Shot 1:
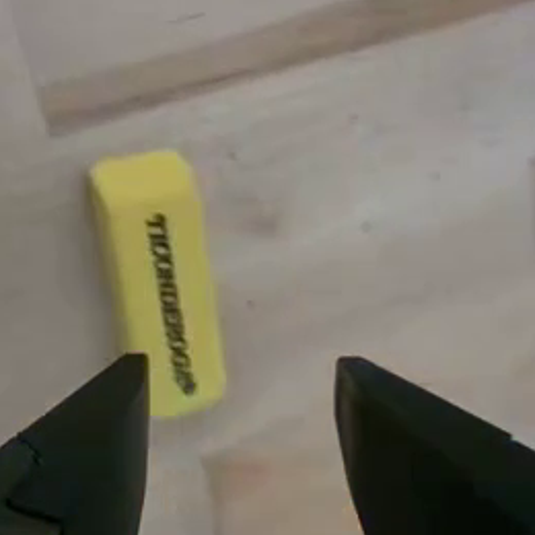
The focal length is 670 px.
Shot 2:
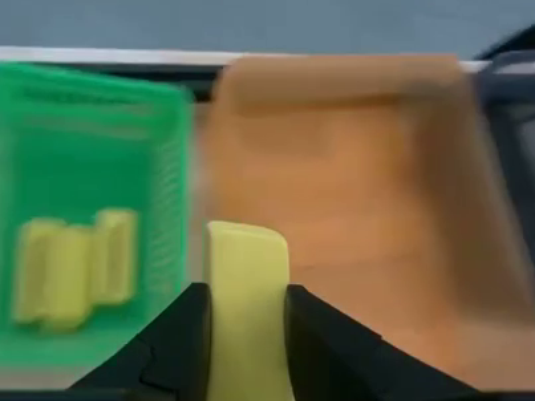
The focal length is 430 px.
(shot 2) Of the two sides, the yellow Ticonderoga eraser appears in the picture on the left.
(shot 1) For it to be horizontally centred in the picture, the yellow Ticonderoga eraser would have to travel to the right.
